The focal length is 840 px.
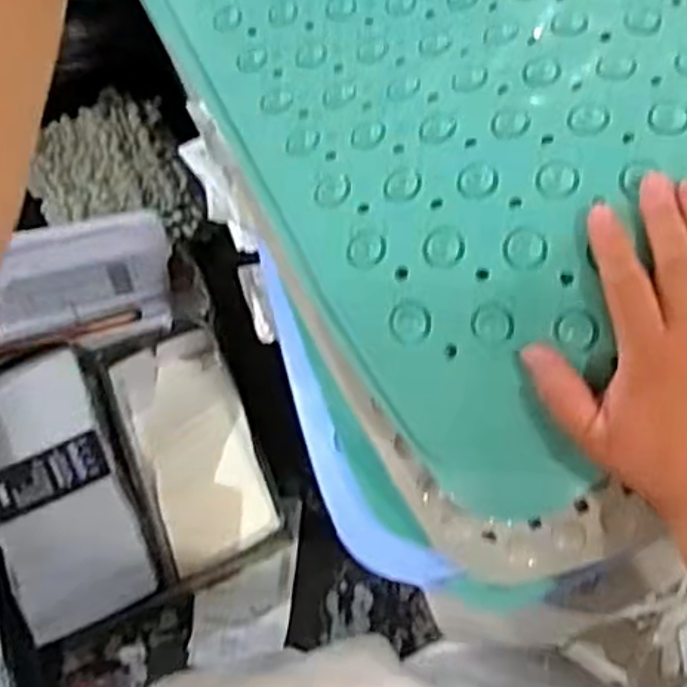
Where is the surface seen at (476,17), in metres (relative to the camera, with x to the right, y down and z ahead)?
(0.087, -0.213, 0.524)

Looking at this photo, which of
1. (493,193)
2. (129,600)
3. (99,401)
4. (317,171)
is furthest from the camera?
(99,401)

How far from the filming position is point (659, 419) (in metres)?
0.404

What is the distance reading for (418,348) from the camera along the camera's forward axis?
452 millimetres

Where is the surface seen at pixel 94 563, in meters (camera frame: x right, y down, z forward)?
(-0.182, 0.159, 0.658)

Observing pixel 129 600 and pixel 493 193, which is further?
pixel 129 600

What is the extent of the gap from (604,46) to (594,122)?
0.060 meters

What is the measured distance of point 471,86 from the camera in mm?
492

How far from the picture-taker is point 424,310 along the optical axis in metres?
0.448

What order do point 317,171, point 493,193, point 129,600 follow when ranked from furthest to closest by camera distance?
point 129,600 > point 317,171 > point 493,193

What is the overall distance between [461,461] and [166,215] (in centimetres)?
46.2

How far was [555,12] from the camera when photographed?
19.75 inches

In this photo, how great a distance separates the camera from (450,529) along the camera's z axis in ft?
1.669

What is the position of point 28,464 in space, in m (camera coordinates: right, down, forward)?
(-0.247, 0.092, 0.704)

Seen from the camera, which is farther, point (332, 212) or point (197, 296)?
point (197, 296)

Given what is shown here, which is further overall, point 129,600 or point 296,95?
point 129,600

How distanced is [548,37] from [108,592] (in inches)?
19.64

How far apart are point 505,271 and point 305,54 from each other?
0.229 m

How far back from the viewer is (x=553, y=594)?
0.558 metres

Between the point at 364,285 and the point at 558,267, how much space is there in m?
0.105

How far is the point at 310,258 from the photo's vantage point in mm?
480

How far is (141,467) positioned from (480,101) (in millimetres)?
444

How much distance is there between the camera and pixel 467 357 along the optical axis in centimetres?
44.9
